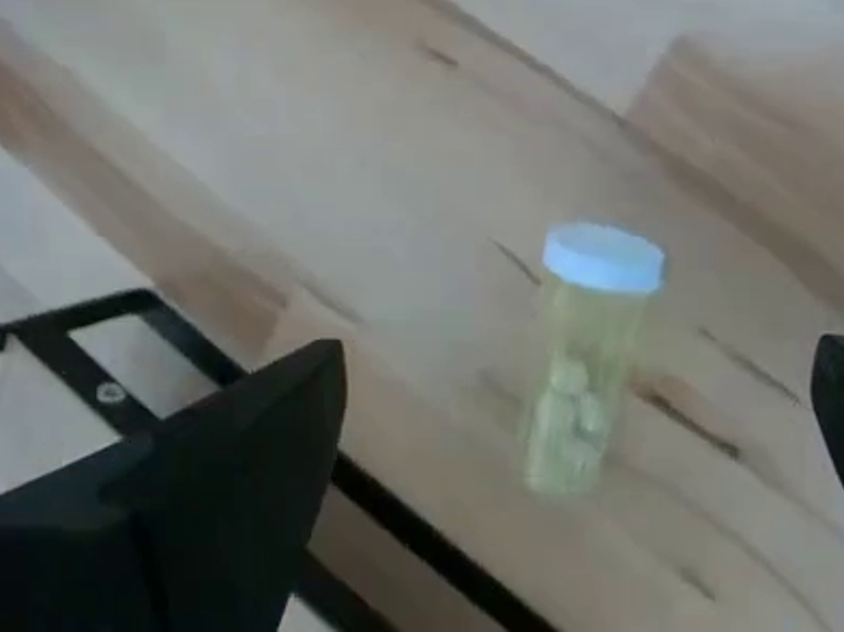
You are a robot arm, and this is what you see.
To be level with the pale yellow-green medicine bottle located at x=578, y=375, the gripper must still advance 2.4 inches.
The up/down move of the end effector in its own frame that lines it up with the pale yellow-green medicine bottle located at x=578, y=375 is 1.5 inches down.
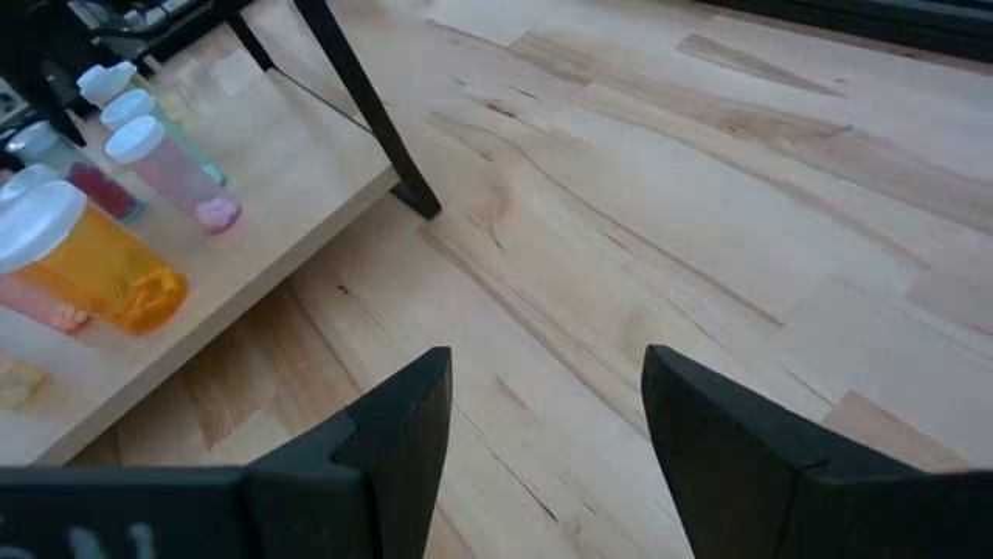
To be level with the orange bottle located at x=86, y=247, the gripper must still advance 4.2 inches.
